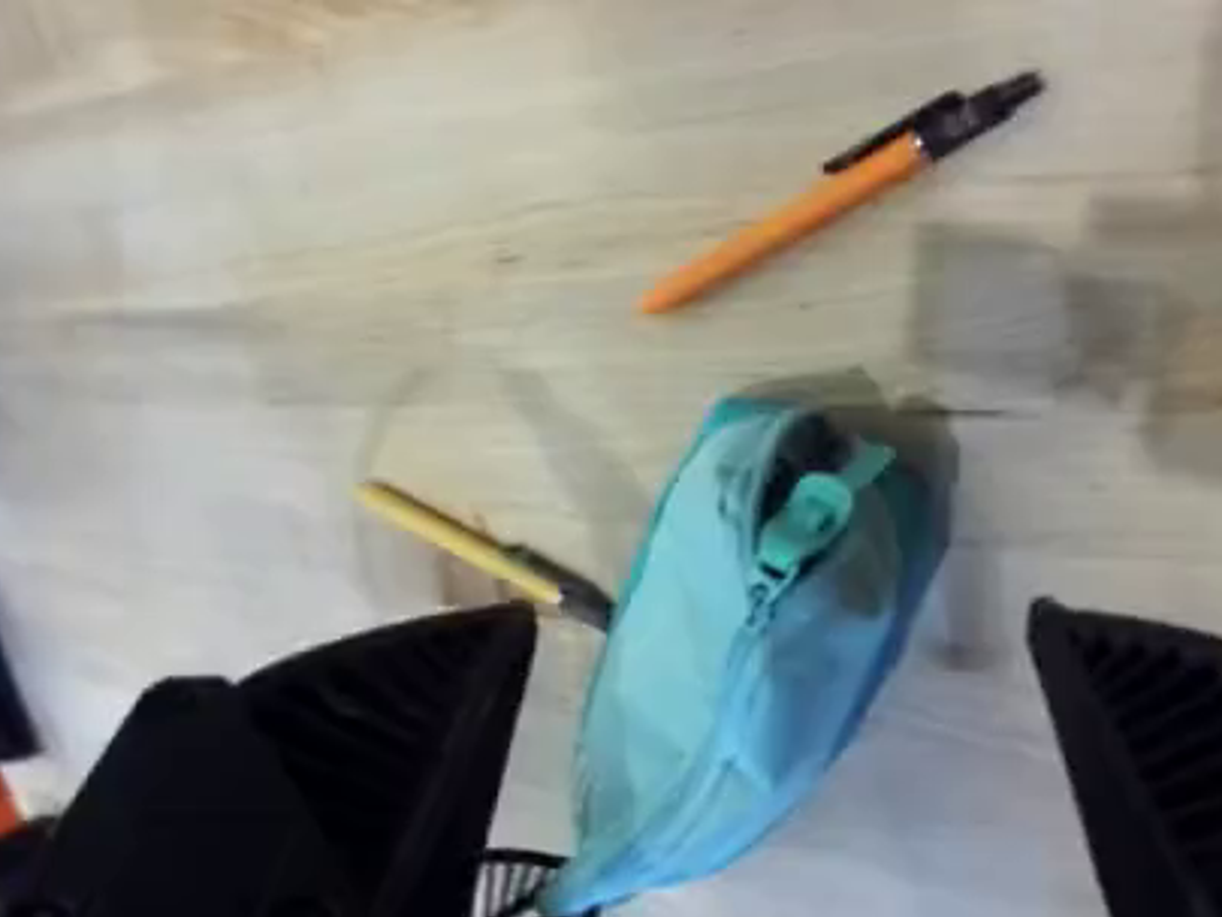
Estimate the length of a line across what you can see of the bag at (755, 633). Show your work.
Actual span ≈ 17.8 cm
Opposite edges: (647, 891), (861, 382)
Apparent span = √((861 − 647)² + (891 − 382)²) = 552 px
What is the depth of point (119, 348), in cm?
54.2
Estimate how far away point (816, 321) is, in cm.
34.3
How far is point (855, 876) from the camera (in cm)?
43.0
